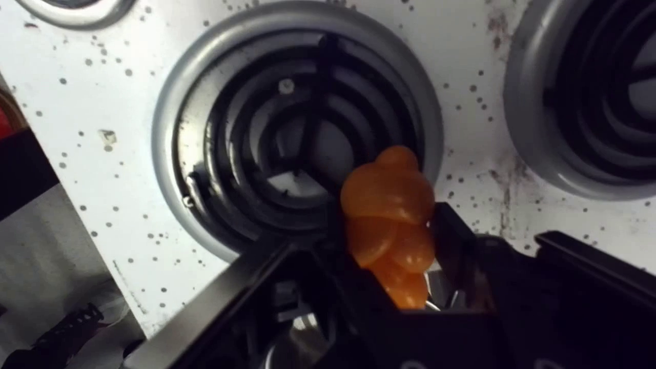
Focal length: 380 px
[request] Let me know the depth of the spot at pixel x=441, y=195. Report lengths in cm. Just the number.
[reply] 19.9
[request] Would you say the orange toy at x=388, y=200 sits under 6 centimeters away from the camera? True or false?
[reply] false
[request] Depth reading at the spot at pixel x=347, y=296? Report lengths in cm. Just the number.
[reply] 9.0
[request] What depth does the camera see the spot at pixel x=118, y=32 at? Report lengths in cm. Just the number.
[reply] 16.0
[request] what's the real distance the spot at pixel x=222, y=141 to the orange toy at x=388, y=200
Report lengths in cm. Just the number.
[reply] 7.9
